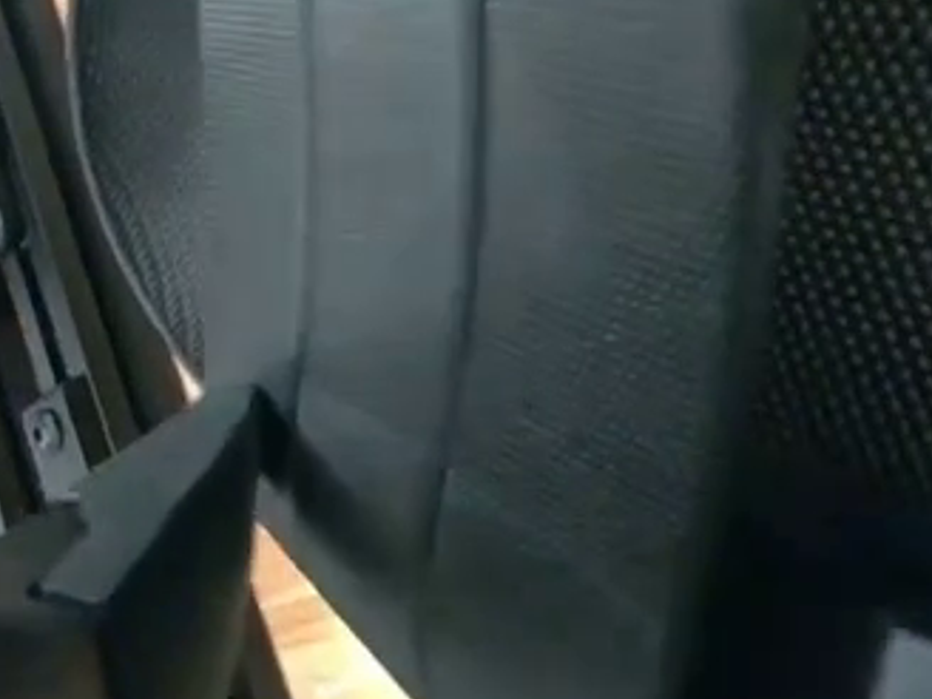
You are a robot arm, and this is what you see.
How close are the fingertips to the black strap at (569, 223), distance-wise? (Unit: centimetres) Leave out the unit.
4.5
